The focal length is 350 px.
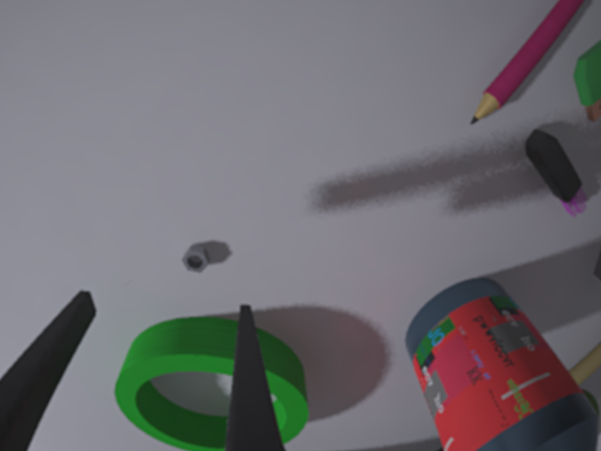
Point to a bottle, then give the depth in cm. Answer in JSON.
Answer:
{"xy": [506, 413], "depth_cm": 9.6}

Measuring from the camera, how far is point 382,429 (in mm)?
215

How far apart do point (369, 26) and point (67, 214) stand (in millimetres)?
138

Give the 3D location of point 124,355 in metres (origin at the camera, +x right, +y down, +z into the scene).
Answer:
(-0.092, 0.072, 0.163)

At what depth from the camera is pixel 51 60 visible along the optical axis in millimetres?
95

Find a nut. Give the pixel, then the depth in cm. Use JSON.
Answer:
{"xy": [194, 264], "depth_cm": 13.6}

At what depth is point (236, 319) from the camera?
0.507 ft

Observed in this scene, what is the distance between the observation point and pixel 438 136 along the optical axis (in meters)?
0.123

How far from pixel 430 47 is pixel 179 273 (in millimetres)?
132

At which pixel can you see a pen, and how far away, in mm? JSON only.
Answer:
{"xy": [536, 46], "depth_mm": 101}

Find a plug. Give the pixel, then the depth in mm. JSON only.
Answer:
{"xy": [556, 170], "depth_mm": 120}

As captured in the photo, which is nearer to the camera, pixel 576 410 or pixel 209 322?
pixel 576 410

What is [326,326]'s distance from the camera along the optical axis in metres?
0.161

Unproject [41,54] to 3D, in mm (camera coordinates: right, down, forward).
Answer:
(-95, -62, 93)

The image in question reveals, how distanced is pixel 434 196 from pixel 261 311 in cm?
8.9

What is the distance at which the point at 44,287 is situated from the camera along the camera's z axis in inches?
5.50

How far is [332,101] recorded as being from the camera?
114 millimetres

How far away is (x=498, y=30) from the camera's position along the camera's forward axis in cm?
10.5

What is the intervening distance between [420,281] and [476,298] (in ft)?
0.093
